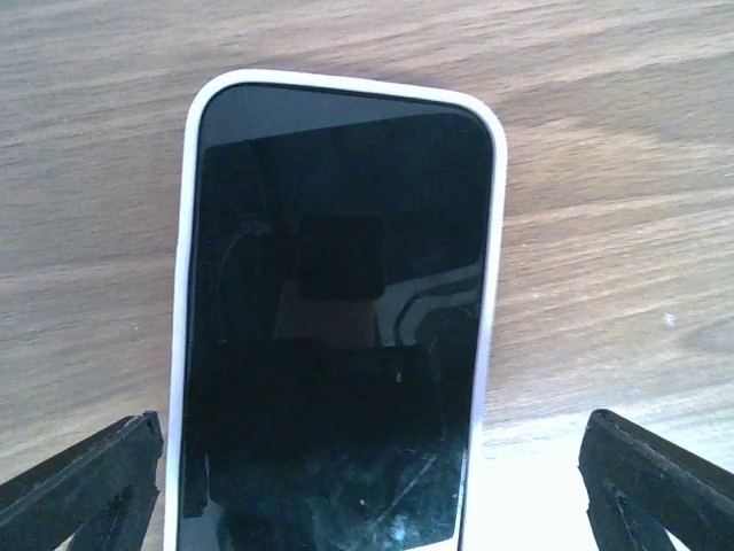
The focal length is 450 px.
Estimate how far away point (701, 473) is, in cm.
6.5
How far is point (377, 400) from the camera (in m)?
0.110
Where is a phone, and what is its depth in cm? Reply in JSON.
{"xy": [342, 200], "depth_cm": 10.6}
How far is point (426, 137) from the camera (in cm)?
10.7
